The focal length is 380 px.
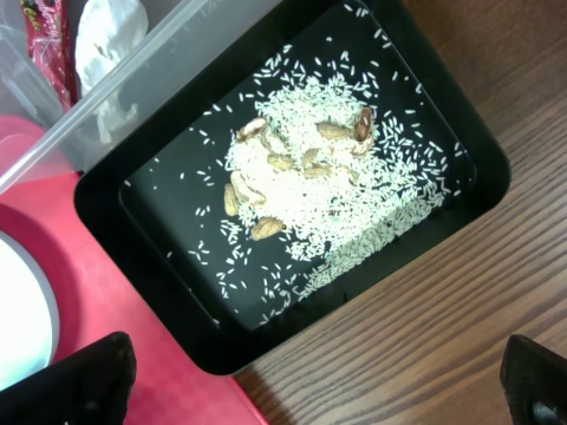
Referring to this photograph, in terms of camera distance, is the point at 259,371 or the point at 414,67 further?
the point at 259,371

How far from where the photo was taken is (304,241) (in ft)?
1.001

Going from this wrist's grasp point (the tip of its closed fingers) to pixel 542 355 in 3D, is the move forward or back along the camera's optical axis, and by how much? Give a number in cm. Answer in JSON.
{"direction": "back", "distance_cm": 2.0}

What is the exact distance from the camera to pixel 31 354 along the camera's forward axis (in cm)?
37.1

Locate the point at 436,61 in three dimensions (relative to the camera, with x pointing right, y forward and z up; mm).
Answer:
(95, 229, 94)

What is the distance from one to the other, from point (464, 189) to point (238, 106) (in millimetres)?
182

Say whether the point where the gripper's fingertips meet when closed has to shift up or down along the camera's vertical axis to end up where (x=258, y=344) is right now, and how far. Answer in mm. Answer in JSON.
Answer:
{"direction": "down", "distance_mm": 73}

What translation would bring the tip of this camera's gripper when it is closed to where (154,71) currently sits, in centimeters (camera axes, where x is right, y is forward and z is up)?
(-8.2, 13.0, 11.5)

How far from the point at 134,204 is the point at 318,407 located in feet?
0.772

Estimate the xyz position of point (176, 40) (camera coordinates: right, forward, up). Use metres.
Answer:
(-0.056, 0.208, 0.091)

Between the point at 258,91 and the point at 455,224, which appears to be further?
the point at 258,91

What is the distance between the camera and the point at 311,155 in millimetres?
290

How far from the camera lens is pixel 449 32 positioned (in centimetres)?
25.9

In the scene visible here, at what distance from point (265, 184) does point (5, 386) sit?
0.321m

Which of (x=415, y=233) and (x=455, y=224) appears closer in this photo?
(x=455, y=224)

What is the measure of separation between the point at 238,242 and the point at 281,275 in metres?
0.045

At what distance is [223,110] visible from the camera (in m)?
0.300

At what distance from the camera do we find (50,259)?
1.169 ft

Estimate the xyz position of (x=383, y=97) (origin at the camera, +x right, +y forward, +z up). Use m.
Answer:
(0.073, 0.274, 0.084)

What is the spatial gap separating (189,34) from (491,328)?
0.978 ft

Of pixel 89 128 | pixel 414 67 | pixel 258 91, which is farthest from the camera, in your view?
pixel 258 91

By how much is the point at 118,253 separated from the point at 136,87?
0.136 m

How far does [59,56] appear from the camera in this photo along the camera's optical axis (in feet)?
0.987

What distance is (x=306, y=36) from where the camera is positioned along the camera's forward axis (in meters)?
0.277

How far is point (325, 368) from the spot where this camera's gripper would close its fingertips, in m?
0.253

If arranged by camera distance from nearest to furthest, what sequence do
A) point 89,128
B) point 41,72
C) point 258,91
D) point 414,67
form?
point 89,128 < point 414,67 < point 258,91 < point 41,72

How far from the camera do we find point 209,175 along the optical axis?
12.26 inches
